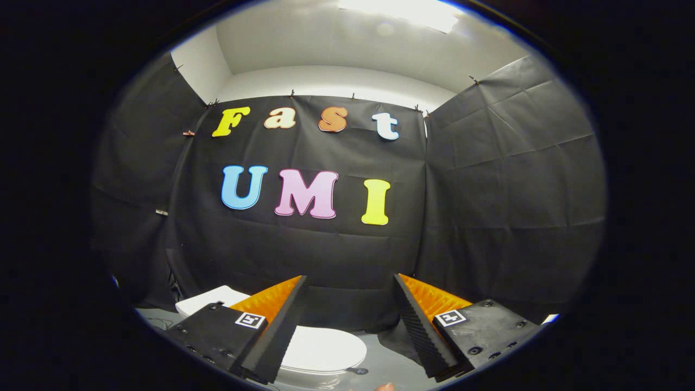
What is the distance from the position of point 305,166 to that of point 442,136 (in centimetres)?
94.0

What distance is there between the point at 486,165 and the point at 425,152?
513 mm

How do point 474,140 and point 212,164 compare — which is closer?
point 474,140

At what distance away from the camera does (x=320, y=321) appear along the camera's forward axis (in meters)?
0.878

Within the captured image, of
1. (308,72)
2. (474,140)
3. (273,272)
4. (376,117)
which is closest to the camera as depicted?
(474,140)

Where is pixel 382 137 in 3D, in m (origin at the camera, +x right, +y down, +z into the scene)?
(0.205, -0.478, 1.116)

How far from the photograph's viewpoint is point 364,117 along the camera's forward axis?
1.133m

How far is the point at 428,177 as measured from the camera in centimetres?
109.3

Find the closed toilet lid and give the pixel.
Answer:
[323, 347]

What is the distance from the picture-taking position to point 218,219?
2.861 feet

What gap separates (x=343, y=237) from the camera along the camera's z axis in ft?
3.220

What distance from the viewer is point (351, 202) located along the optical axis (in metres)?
1.015

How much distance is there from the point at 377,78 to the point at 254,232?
218.7 cm

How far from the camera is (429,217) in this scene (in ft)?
3.317

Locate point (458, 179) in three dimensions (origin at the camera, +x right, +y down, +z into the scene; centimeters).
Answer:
(61.0, -12.7, 86.9)

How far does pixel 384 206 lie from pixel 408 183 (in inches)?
9.20

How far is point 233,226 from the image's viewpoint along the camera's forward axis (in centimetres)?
89.0

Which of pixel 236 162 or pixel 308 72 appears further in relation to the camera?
pixel 308 72
